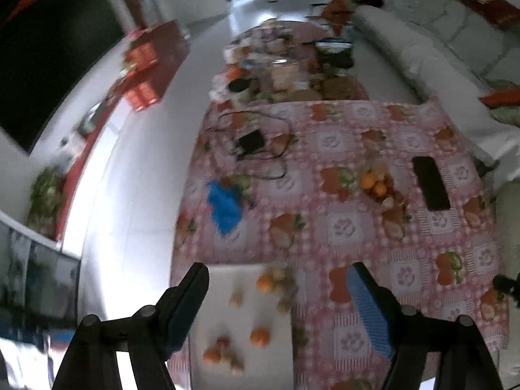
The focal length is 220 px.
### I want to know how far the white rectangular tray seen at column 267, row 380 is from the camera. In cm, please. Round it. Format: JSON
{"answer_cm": 34}

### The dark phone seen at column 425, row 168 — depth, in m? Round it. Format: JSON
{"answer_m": 0.48}

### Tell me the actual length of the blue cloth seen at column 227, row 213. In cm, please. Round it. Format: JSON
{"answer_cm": 11}

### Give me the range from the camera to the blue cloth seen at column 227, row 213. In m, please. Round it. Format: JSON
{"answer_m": 0.49}

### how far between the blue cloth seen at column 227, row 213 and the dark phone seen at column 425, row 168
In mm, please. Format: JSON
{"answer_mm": 516}

